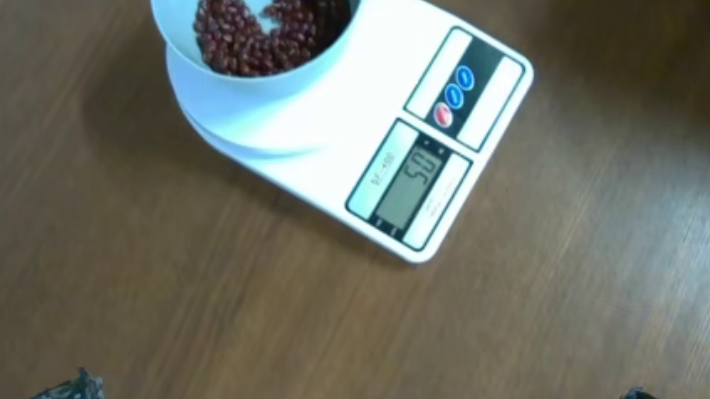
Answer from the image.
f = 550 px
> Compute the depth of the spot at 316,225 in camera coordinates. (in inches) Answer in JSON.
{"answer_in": 14}
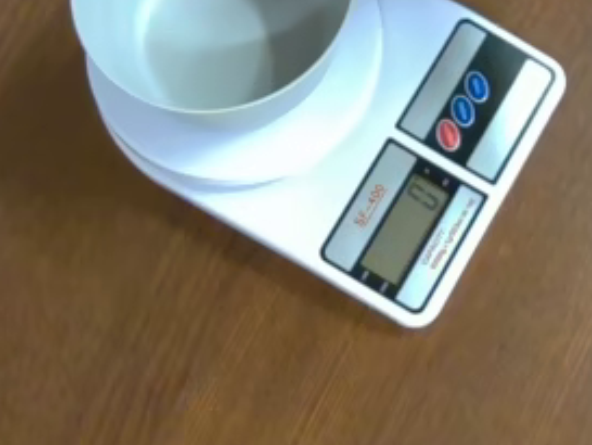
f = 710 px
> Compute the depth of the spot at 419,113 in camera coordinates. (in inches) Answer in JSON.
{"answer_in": 14}
